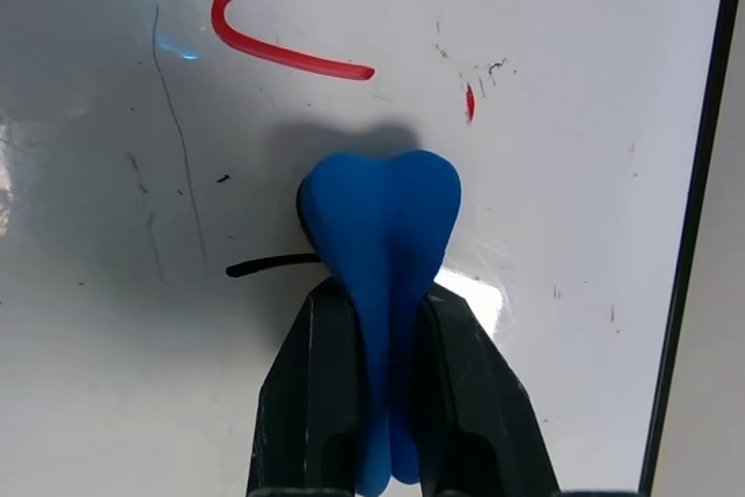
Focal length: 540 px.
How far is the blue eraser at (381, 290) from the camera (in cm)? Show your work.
Real size ≈ 6.8 cm
Opposite edges: (377, 157), (389, 479)
Size in pixels = √((389 − 377)² + (479 − 157)²) = 322 px
Depth = focal length × real size ÷ size in pixels = 540 × 6.8 ÷ 322 = 11.4 cm
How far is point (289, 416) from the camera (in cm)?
8.1
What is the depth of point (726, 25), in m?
0.15
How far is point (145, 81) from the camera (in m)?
0.12
